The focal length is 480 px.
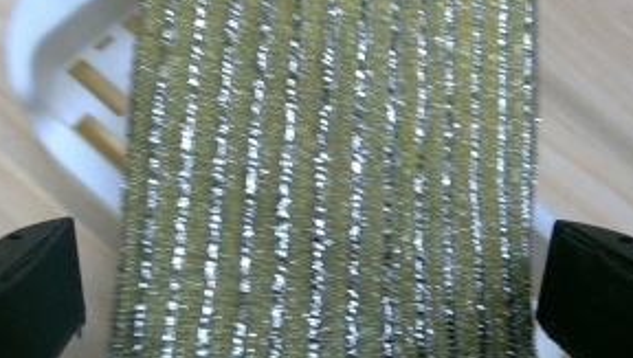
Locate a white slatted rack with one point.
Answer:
(58,40)

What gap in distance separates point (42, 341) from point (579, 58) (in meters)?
0.18

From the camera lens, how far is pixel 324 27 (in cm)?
10.4

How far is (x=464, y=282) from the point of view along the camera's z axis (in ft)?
0.33

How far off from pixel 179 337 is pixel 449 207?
0.06m

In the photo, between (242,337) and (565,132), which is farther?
(565,132)

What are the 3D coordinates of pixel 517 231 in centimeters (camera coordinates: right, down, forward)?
(4.2, 1.1, 10.6)

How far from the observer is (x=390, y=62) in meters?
0.11

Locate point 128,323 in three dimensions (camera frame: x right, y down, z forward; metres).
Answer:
(-0.035, 0.027, 0.084)

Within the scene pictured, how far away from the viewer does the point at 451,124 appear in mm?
108

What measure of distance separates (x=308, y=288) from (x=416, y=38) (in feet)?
0.20

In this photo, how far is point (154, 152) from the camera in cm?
9.2

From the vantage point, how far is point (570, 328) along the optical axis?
84 mm

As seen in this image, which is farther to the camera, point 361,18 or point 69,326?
point 361,18

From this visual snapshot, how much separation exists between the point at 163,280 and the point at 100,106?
47 millimetres

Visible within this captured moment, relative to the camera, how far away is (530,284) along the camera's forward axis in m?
0.10

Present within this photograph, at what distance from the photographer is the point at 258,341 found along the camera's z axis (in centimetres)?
8.6

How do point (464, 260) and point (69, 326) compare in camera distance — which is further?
point (464, 260)
